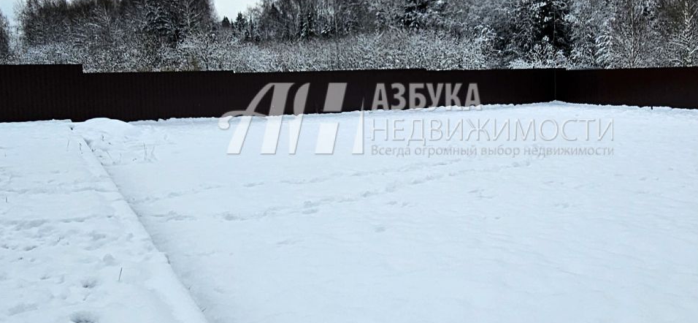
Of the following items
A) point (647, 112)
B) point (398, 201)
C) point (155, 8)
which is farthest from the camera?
point (155, 8)

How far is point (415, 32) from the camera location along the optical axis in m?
25.7

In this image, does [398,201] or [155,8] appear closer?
[398,201]

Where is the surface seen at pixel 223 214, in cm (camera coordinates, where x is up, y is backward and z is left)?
(-47, -547, 112)

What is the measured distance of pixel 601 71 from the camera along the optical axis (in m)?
17.1

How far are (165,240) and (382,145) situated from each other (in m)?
5.68

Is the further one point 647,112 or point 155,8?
point 155,8

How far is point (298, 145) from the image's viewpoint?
10102 millimetres

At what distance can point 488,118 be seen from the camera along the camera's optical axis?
14.3m

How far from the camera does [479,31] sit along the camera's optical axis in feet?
97.8

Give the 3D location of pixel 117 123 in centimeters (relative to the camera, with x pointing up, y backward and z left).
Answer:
(88, -1278, 486)

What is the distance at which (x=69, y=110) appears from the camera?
13.9 meters

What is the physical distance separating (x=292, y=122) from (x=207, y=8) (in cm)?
2810

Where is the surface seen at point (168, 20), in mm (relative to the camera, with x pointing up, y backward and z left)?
(8417, -34433, 10451)

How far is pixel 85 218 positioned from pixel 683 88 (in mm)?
15353

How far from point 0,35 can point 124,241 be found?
49.1m

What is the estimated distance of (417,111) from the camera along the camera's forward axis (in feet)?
55.8

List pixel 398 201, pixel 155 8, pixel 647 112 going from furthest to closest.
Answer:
1. pixel 155 8
2. pixel 647 112
3. pixel 398 201

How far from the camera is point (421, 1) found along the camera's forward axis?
32.7 meters

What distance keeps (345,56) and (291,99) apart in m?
8.04

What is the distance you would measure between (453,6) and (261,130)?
24.2 meters

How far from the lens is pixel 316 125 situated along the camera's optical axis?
44.1ft

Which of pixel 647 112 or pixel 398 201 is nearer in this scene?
pixel 398 201
